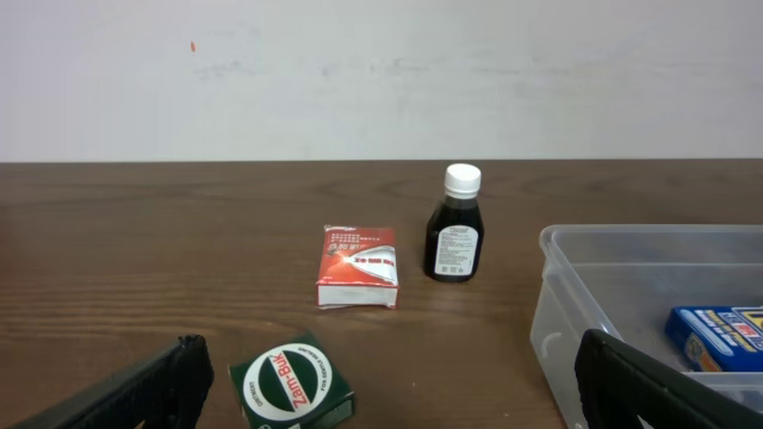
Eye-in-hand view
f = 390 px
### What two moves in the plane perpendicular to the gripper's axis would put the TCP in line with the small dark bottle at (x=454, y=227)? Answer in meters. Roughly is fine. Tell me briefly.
Go 0.06 meters to the right and 0.09 meters down.

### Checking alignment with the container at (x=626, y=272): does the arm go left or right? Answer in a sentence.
Compared with the jaws, the container at (x=626, y=272) is off to the right.

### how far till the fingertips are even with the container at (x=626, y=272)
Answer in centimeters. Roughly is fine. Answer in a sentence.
Along the tool axis, the container at (x=626, y=272) sits beyond the tool tip by 17 centimeters.

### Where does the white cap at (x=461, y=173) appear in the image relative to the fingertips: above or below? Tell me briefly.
The white cap at (x=461, y=173) appears above the fingertips in the image.

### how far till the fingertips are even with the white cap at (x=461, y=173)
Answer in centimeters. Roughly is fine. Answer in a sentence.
The white cap at (x=461, y=173) lies ahead of the gripper tips, along the gripper axis, by 24 centimeters.

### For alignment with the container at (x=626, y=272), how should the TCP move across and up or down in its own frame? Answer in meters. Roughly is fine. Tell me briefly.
Shift 0.18 meters to the right and 0.09 meters down.

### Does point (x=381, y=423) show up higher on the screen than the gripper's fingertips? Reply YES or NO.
NO.

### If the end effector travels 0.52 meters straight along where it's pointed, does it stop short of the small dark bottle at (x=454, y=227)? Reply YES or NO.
NO.

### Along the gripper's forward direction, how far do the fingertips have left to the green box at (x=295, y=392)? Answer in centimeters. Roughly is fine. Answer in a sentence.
Moving straight along its axis, the tool tip reaches the level of the green box at (x=295, y=392) after 10 centimeters.

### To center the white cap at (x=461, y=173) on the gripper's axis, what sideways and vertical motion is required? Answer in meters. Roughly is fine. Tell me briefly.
Go 0.07 meters to the right and 0.04 meters down.

